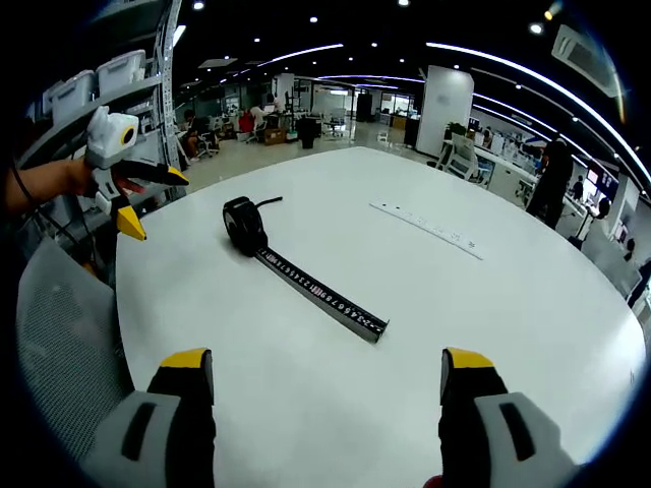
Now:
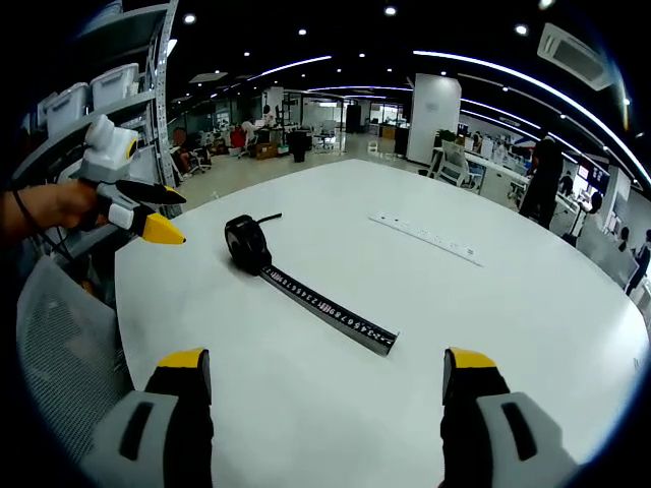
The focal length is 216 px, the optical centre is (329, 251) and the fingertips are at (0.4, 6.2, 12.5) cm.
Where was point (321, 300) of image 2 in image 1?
[313, 283]
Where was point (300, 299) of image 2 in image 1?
[293, 281]
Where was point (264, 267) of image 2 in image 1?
[260, 249]
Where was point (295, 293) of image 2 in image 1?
[288, 275]
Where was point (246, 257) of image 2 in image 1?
[242, 238]
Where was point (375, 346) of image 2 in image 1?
[365, 333]
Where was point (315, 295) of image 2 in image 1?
[308, 278]
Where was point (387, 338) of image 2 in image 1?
[377, 325]
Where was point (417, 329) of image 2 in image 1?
[410, 319]
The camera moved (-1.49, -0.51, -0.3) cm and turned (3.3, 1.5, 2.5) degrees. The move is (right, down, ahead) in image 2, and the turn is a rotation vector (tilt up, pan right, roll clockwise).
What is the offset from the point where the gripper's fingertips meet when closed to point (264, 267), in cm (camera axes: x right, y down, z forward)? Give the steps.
Same point in image 1: (260, 249)
Lens distortion: small
Corrected for the turn = (260, 249) rotated by (-3.3, -1.5, -2.5) degrees = (254, 265)
Parallax in x = 254 - 264 = -10 px
Pixels from centre = 254 - 329 = -75 px
Depth = (focal length * move right - pixels from centre * move ahead) / parallax = (216 * (-1.49) - (-75) * (-0.3)) / (-10) = (-321.84 - 22.5) / (-10) = -344.34 / (-10) = 34.4 cm
Right of the camera ~ -10.6 cm
Down from the camera ~ 2.7 cm
Offset = (right, down, depth) - fingertips = (-10.6, 2.7, 34.4) - (0.4, 6.2, 12.5) = (-11.0, -3.5, 21.9) cm
Would the fingertips close on that exact spot? no
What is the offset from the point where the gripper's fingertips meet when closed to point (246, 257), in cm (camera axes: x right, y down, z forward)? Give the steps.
Same point in image 1: (242, 238)
Lens distortion: too large to triangulate
Depth by eye ~ 32.4 cm
Right of the camera ~ -13.0 cm
Down from the camera ~ 0.9 cm
Offset = (right, down, depth) - fingertips = (-13.0, 0.9, 32.4) - (0.4, 6.2, 12.5) = (-13.4, -5.3, 19.9) cm
Would the fingertips close on that exact spot? no
